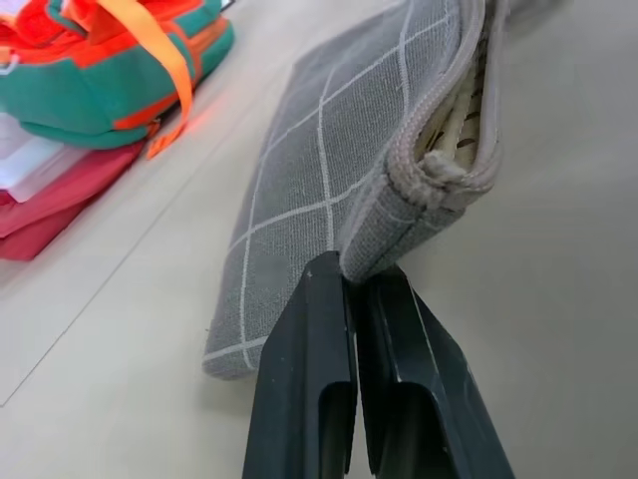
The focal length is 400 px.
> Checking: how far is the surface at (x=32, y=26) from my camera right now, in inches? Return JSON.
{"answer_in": 15.5}
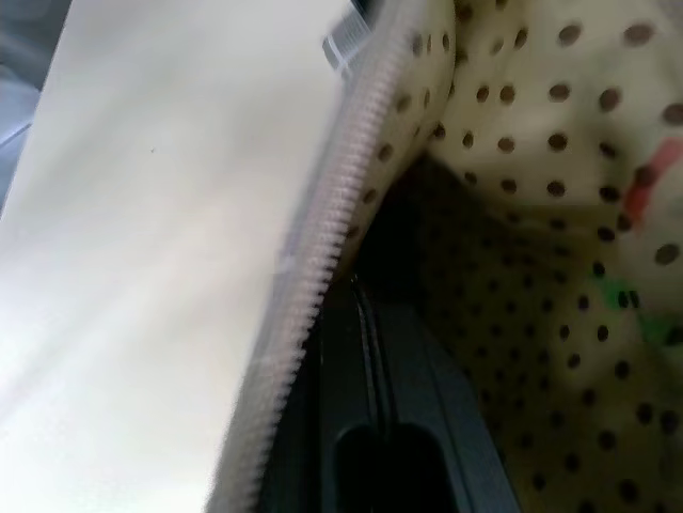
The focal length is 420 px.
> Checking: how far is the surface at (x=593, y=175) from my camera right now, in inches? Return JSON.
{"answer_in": 2.9}
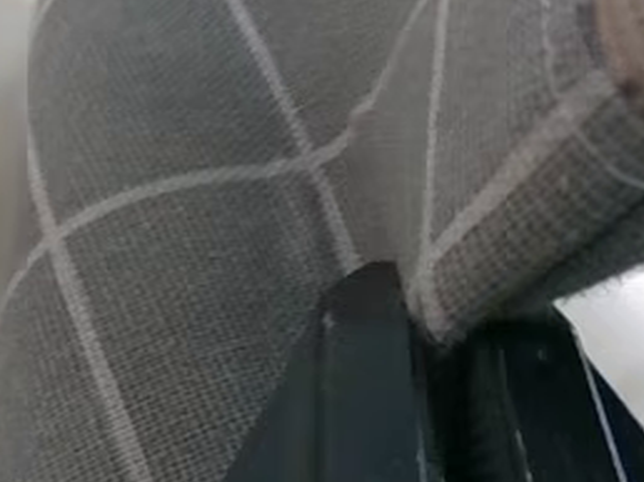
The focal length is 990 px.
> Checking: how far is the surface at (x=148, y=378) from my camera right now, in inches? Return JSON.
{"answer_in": 4.2}
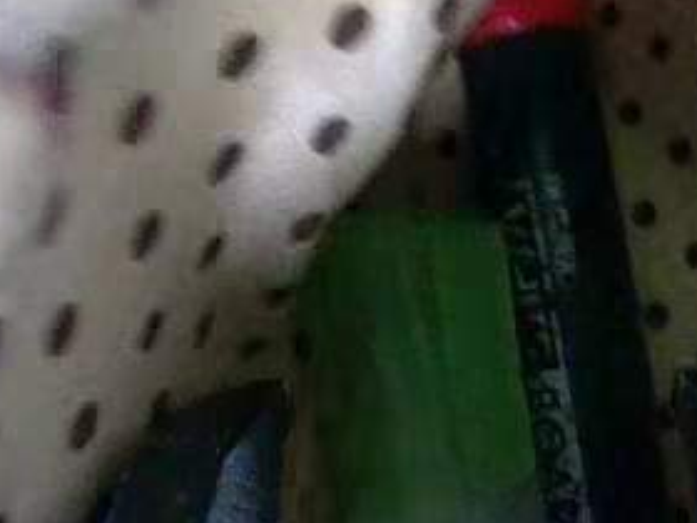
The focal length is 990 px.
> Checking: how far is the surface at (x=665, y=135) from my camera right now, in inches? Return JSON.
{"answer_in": 4.6}
